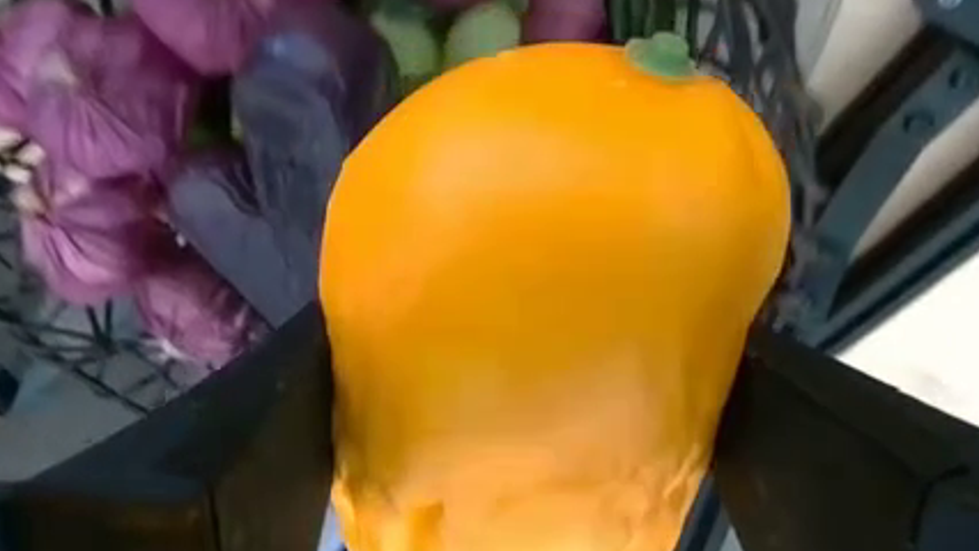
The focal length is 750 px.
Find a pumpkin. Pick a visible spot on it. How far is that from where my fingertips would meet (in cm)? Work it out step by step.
Where the fingertips would meet: pixel (524, 328), depth ≈ 10.9 cm
Pumpkin: pixel (559, 228), depth ≈ 7.8 cm
Forward = object depth - fingertip depth = 7.8 - 10.9 = -3.1 cm
Right of the fingertips ≈ 0.1 cm
Down from the fingertips ≈ -1.6 cm
Total distance = √(forward² + right² + down²) = √((-3.1)² + 0.1² + (-1.6)²) = 3.5 cm
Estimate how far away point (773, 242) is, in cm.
8.3
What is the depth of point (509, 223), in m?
0.078
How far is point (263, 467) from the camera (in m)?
0.069
